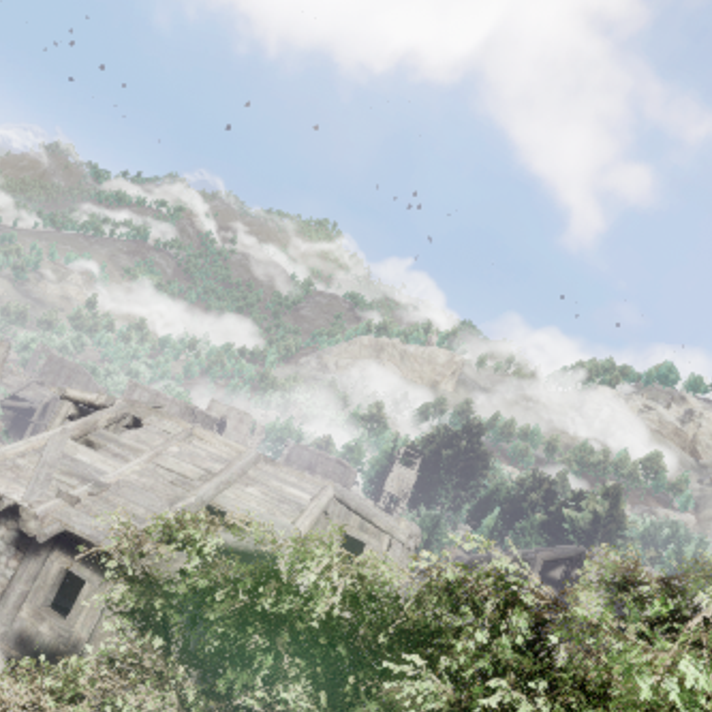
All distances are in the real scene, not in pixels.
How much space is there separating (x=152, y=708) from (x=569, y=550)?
1282 inches

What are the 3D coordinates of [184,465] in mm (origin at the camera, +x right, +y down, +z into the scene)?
(-4654, 2921, 18193)

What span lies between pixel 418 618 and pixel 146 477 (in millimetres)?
10175

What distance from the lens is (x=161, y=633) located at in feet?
30.4

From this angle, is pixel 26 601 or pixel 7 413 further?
pixel 7 413

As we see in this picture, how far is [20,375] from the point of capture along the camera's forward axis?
57.5m

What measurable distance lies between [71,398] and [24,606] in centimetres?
818

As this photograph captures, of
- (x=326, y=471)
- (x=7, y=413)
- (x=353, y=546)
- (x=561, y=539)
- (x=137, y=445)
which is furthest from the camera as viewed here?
(x=561, y=539)

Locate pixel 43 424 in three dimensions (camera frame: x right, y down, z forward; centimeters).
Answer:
(-2661, 579, 5649)

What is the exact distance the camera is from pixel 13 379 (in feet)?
186

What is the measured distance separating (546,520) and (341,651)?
76.4 m

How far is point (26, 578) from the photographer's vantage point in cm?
1468

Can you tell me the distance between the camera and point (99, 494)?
15.9 meters

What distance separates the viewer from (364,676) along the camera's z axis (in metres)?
7.89

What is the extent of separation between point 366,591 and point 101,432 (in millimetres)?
13493

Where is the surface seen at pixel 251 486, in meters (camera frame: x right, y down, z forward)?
(-2.87, 3.48, 18.25)

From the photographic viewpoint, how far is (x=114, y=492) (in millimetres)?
16149

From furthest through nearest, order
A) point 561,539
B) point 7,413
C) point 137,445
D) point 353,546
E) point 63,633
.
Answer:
point 561,539 → point 7,413 → point 353,546 → point 137,445 → point 63,633

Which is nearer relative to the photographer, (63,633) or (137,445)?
(63,633)

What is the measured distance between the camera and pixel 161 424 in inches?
793

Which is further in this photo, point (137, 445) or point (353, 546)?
point (353, 546)

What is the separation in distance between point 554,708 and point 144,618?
595 centimetres

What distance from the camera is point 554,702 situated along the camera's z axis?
5386 millimetres
